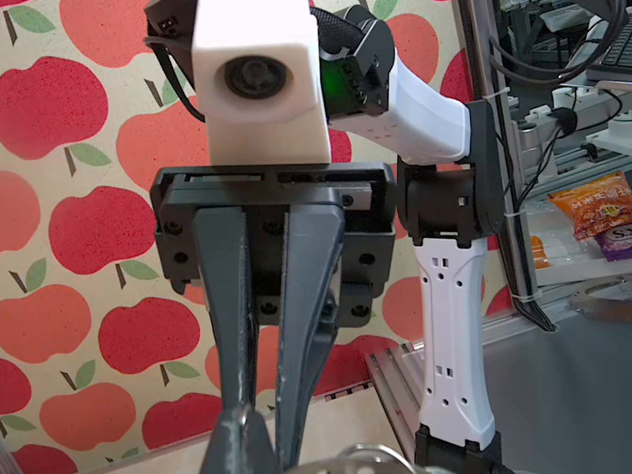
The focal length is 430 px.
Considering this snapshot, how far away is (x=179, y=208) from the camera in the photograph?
0.177m

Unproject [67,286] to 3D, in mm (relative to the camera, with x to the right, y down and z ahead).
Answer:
(-435, 82, 702)

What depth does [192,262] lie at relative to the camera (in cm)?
19.8

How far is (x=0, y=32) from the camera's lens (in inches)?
21.29

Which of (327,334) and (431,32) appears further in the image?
(431,32)

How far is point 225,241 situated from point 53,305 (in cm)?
70.5

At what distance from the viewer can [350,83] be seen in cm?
28.2

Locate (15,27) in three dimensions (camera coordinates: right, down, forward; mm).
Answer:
(-445, -288, 543)

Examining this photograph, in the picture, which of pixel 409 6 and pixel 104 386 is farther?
pixel 104 386

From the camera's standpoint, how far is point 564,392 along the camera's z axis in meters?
0.715

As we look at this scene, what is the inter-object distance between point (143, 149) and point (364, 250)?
1.808 ft

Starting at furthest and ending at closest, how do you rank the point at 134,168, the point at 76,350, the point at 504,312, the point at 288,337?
the point at 504,312
the point at 76,350
the point at 134,168
the point at 288,337

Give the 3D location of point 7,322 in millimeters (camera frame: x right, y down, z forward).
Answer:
(-552, 145, 705)

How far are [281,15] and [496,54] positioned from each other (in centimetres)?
64.5

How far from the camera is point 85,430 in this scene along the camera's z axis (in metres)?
0.811

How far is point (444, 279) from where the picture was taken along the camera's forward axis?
0.499 meters

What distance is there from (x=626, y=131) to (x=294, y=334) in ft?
4.490

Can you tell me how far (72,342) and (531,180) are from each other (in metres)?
0.826

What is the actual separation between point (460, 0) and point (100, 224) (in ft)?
2.149

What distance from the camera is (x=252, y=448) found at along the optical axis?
8.3 cm

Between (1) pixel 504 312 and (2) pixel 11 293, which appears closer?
(2) pixel 11 293

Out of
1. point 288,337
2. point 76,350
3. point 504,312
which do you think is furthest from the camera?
point 504,312

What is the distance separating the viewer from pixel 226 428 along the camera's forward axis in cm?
8.8
